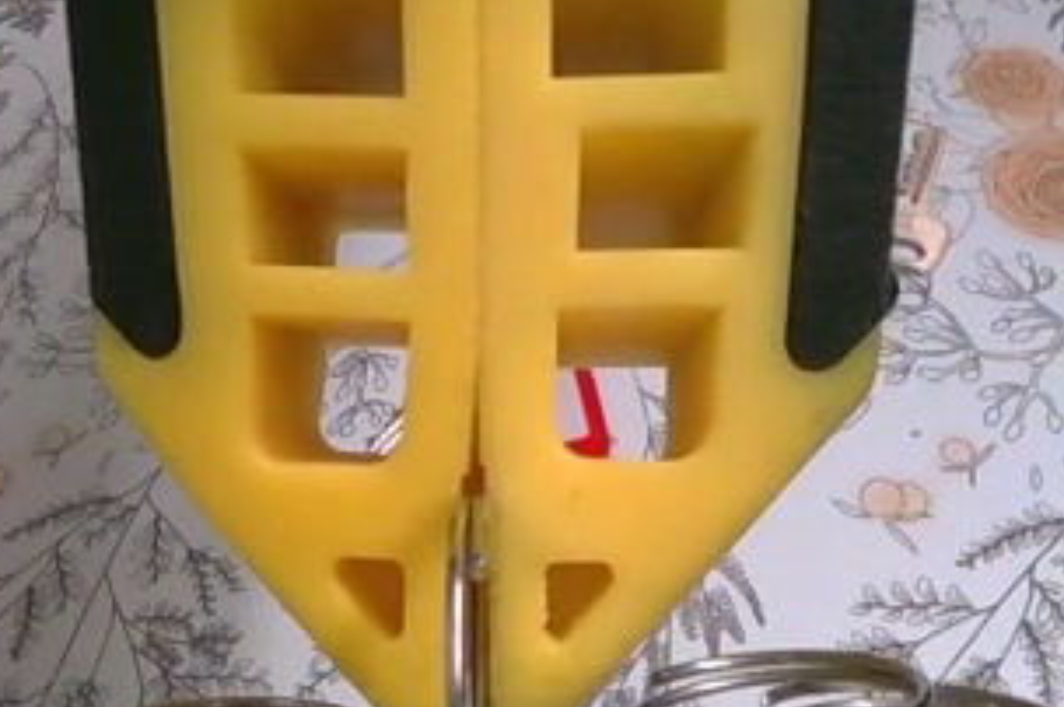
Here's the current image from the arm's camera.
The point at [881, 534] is 0 millimeters above the tabletop.
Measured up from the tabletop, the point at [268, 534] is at 169 millimeters.
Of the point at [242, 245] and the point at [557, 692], the point at [557, 692] is lower.
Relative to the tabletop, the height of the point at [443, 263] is 184 millimeters.
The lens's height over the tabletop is 246 millimeters.
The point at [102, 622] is 0 millimeters above the tabletop.
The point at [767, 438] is 172 millimeters above the tabletop.
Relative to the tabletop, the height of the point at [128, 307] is 182 millimeters.
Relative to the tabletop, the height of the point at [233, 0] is 197 millimeters.
